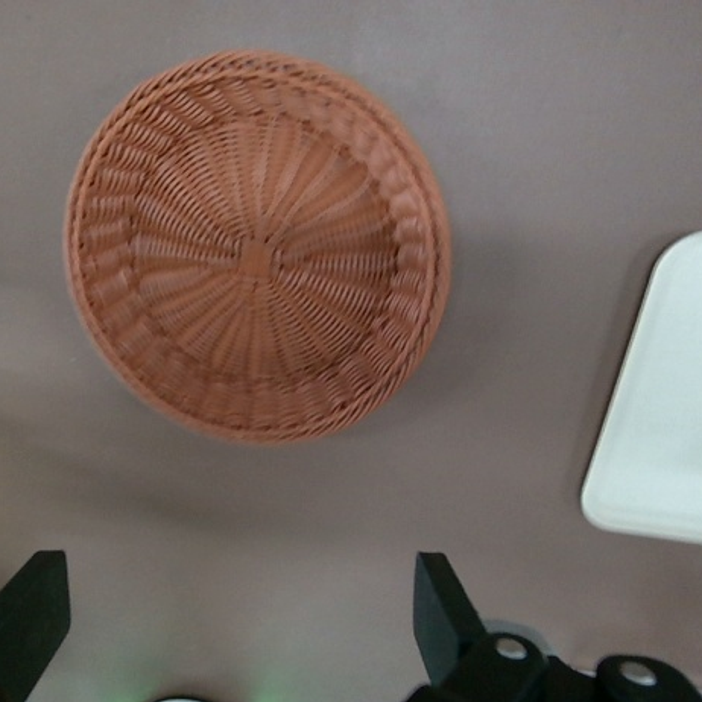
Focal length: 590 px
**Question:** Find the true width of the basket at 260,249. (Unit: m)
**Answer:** My estimate is 0.286 m.

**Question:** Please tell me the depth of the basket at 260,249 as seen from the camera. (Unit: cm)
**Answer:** I'd estimate 47.7 cm.

